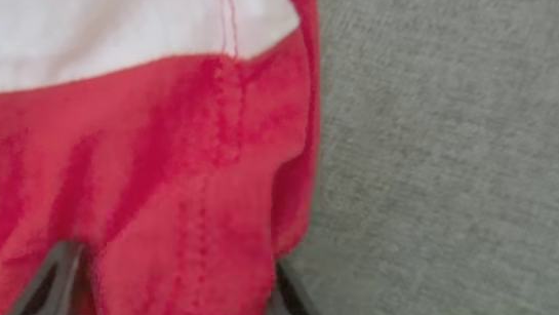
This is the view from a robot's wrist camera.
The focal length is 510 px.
Q1. Estimate the camera's range to the surface at (476, 245).
A1. Approximately 8.9 cm

Q2. In this image, is the surface at (545, 220) over 20 cm away from the camera?
A2. No

Q3. Compute the depth of the surface at (470, 244) in camera coordinates.
A3. Approximately 8.9 cm

Q4. Distance of the surface at (433, 186) from the lens?
A4. Approximately 9.3 cm

Q5. How far from the camera would you say the surface at (360, 162) is?
A5. Approximately 9.5 cm

Q6. What depth would a depth sensor at the camera report for the surface at (389, 162)?
A6. Approximately 9.5 cm

Q7. Range to the surface at (531, 159)?
A7. Approximately 9.4 cm

